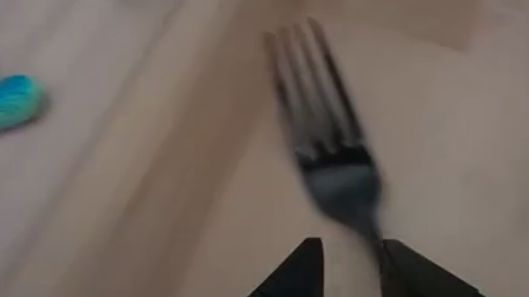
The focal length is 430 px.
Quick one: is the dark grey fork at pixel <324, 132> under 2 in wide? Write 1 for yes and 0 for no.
1
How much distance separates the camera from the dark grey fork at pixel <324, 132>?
I'd estimate 146 mm.
